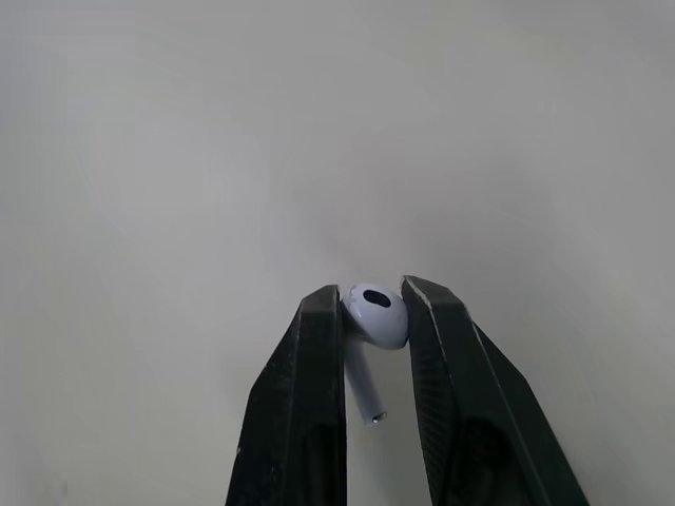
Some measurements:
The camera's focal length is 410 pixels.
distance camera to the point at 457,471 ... 63 millimetres
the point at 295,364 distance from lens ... 68 millimetres
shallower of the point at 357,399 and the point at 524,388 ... The point at 524,388
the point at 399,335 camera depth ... 88 millimetres
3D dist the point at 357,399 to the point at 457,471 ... 33 millimetres
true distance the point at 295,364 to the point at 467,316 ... 32 millimetres
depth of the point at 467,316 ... 75 millimetres
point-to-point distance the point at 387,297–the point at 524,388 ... 35 millimetres
